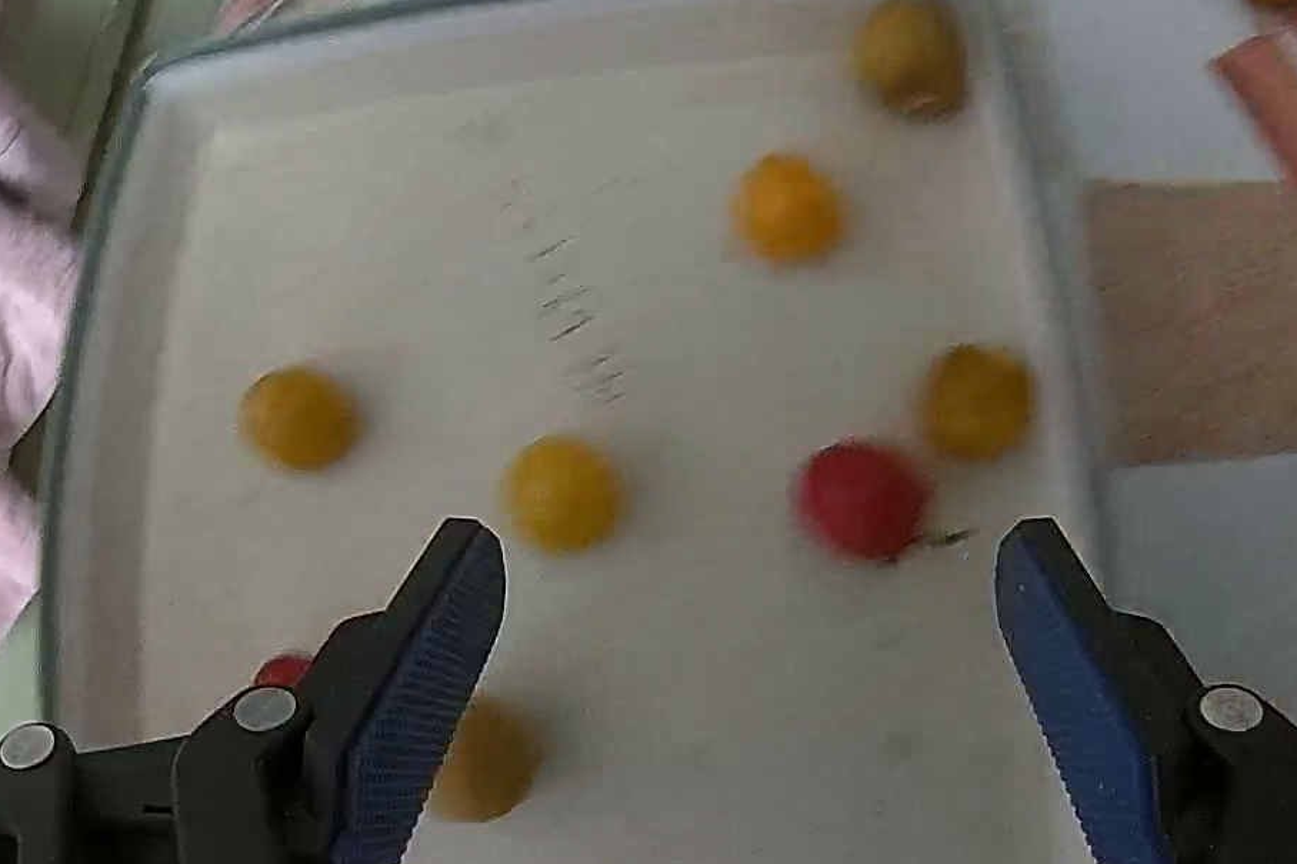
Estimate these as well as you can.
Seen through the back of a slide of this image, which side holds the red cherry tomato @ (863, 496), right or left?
Left
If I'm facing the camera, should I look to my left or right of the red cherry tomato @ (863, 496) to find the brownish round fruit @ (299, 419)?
Right
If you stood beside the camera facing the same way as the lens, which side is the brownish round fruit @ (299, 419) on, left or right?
Left
